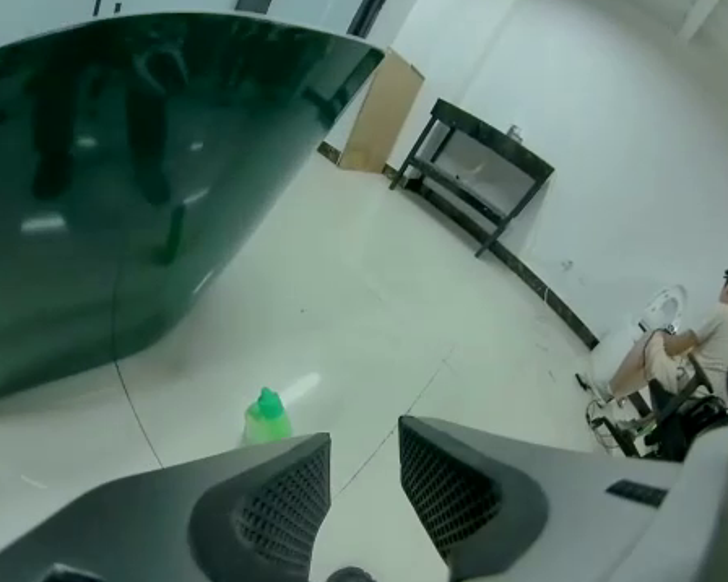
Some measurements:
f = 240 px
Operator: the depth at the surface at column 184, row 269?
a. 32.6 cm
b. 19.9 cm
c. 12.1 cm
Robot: a
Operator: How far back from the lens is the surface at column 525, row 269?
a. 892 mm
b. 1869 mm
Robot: b
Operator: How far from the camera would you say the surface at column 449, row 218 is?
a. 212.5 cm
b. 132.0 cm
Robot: a
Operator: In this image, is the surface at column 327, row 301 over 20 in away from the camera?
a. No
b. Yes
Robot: b
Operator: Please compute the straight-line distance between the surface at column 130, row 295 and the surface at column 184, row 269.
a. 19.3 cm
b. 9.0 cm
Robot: b
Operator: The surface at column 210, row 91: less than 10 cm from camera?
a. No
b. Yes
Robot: a
